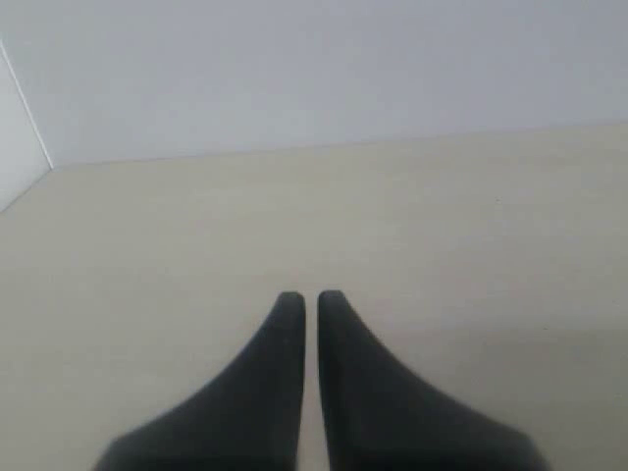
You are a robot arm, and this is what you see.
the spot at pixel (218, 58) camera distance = 634 mm
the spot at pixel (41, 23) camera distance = 626 mm
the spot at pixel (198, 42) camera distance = 624 mm
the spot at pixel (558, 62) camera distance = 606 mm
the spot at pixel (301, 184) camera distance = 600 mm
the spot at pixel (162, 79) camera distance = 655 mm
